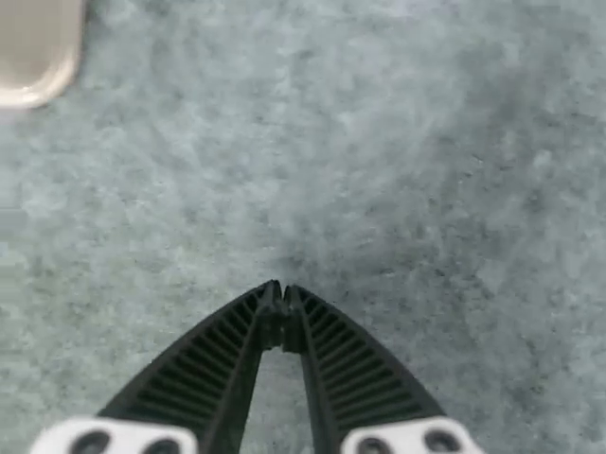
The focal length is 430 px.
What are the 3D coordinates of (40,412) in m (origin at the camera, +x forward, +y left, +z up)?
(0.138, 0.083, -0.061)

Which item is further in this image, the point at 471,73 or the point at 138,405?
the point at 471,73

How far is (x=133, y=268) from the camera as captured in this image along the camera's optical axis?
5.52 inches

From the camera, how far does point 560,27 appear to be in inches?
5.49

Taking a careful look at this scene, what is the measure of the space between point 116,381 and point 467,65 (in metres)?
0.15

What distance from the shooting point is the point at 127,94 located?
144mm

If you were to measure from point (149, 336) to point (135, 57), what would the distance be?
0.09 metres

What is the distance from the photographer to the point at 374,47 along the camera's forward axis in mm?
141

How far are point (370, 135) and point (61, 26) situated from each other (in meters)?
0.11

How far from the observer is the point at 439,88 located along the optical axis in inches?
5.50

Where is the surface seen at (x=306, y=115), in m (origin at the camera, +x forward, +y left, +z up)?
(0.141, -0.003, 0.035)

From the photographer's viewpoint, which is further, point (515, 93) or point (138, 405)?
point (515, 93)

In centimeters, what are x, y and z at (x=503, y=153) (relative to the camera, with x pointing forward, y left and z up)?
(13.8, -6.5, 2.2)

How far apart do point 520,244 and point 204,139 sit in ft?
0.35

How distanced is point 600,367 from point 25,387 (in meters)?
0.18

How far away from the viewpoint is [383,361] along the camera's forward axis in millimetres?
94

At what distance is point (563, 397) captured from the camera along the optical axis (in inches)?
5.17

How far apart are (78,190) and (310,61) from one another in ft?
0.29

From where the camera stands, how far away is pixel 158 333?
13.8cm

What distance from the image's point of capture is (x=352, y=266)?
0.14 meters
